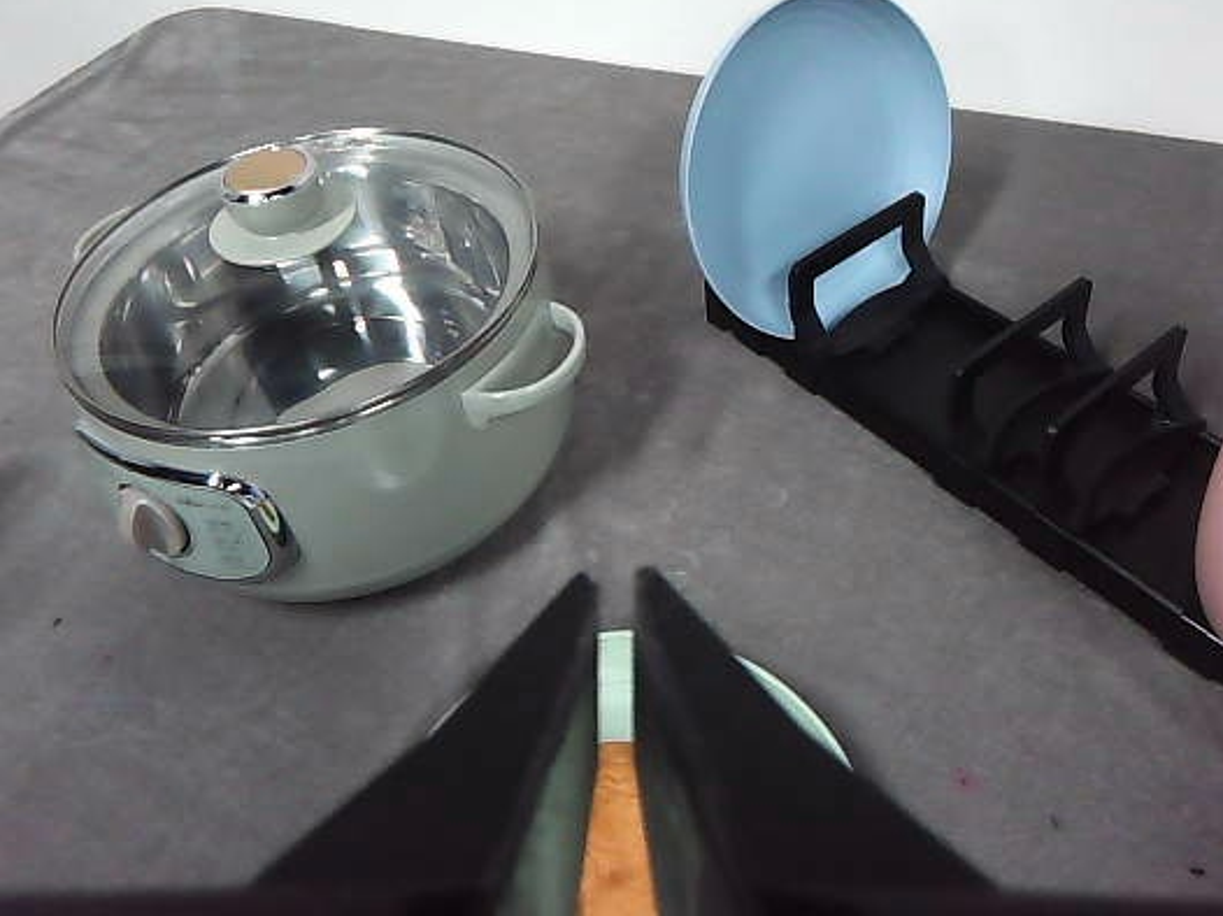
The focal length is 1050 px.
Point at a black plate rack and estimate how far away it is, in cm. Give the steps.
Position in the image: (1040, 463)
Opposite edges: (1017, 535), (1163, 333)
Apparent span = √((1163 − 1017)² + (535 − 333)²) = 249 px
Actual span ≈ 12.1 cm
Distance = focal length × actual span / apparent span = 1050 × 12.1 / 249 = 51.0 cm
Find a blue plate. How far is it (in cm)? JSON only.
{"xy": [817, 124], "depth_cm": 61.6}
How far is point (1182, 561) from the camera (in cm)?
50.5
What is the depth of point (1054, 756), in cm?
45.0
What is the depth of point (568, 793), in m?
0.09
